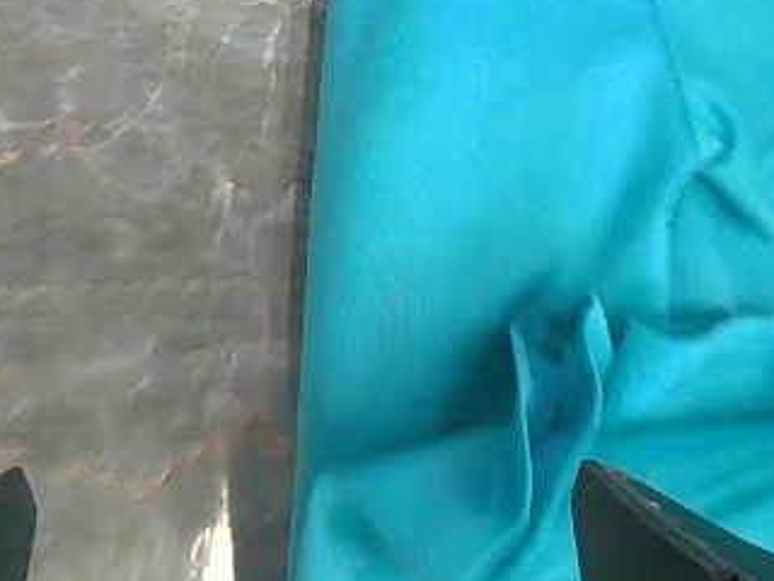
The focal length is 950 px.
the teal cloth at (622, 39) L/R of the jaws	right
the teal cloth at (622, 39) approach depth from the fingertips	16 centimetres
